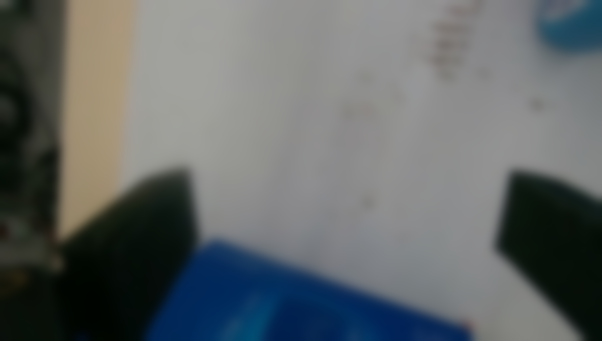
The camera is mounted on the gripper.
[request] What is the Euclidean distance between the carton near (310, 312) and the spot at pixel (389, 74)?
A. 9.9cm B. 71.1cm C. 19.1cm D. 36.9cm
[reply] C
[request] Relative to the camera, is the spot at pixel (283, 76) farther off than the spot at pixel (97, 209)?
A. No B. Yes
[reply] A
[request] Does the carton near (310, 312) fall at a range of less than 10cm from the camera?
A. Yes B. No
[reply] B
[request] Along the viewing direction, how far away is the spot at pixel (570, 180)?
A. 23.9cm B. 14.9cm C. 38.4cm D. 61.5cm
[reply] A
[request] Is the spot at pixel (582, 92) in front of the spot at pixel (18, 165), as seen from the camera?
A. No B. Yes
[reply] B
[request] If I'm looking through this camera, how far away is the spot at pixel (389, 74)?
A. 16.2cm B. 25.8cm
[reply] B
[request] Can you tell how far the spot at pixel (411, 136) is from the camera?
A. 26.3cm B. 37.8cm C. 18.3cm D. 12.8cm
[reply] A
